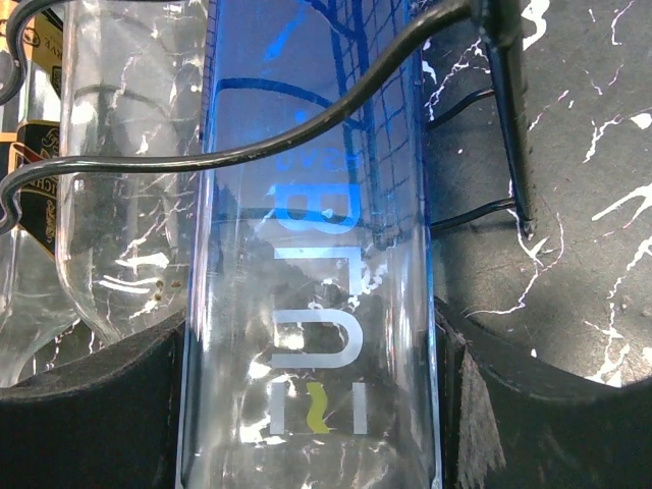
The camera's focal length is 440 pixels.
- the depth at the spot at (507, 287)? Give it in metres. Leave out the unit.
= 0.162
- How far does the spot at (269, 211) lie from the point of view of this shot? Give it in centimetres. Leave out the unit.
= 10.9
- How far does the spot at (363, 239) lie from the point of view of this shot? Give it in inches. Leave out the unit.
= 4.2
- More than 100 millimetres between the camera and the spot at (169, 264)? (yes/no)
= Yes
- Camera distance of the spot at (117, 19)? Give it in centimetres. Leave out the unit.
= 18.7
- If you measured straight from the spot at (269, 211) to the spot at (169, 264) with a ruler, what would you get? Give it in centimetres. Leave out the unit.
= 7.1
